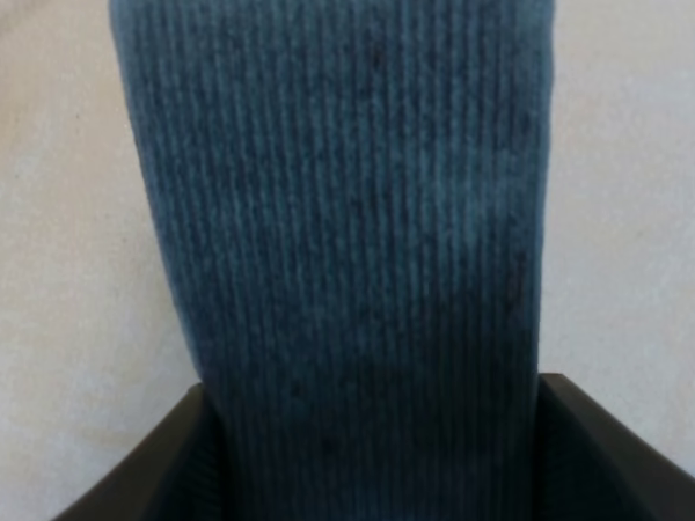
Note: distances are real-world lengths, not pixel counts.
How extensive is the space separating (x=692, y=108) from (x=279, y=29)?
0.202m

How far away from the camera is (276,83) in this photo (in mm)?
89

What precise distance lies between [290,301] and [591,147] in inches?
7.30

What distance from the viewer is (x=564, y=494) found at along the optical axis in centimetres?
8.3

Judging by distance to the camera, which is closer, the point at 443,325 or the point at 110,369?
the point at 443,325

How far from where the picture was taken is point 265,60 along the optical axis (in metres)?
0.088

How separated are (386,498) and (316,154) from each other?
52 mm

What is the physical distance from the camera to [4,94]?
0.886 feet

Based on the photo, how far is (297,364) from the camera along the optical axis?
0.101m

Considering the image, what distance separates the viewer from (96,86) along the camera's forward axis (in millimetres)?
265

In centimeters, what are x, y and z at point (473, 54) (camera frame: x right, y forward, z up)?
(1.5, 8.7, 2.5)

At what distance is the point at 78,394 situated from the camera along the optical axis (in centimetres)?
30.8

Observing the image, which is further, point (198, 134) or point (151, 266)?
point (151, 266)

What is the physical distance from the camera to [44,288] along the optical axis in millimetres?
294

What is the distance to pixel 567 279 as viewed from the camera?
0.877 feet

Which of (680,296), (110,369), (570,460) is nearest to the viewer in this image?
(570,460)

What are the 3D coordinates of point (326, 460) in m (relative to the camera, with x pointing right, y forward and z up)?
(-0.003, 0.105, -0.030)

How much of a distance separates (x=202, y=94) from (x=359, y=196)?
24 millimetres

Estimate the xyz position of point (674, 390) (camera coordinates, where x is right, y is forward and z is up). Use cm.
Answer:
(12.8, 27.6, -5.1)

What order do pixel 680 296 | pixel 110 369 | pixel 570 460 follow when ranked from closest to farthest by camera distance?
pixel 570 460, pixel 680 296, pixel 110 369

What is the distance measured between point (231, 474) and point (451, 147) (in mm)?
51

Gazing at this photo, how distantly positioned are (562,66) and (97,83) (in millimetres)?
167

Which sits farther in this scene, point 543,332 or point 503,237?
point 543,332
